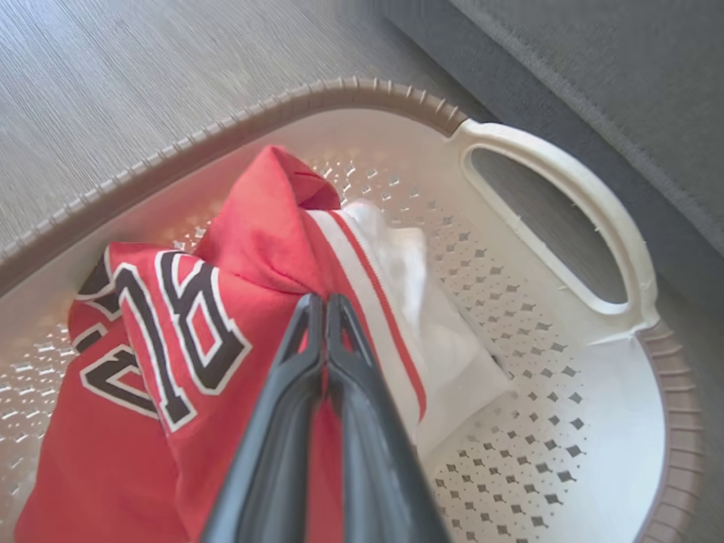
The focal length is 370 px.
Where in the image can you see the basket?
(557,182)

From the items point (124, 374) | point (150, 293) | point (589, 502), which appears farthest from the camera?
point (589, 502)

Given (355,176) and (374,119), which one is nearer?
(374,119)

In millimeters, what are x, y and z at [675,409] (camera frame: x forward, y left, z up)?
(154, -126, -56)

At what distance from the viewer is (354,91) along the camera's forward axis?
16.2 centimetres

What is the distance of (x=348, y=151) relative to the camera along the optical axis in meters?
0.19

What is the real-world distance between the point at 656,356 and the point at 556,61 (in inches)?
6.90

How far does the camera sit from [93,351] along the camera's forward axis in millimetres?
146

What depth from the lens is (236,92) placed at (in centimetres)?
33.1

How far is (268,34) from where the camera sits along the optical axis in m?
0.35

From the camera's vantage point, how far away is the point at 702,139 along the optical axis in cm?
19.9

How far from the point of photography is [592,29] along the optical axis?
0.655 ft

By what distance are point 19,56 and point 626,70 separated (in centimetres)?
49.6

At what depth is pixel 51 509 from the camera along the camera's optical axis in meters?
0.15

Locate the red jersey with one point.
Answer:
(188, 339)

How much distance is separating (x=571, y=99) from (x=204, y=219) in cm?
23.3

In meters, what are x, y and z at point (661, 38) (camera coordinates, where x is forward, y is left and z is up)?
(0.182, -0.148, 0.115)

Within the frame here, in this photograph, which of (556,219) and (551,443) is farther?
(556,219)

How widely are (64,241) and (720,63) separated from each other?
29.6cm
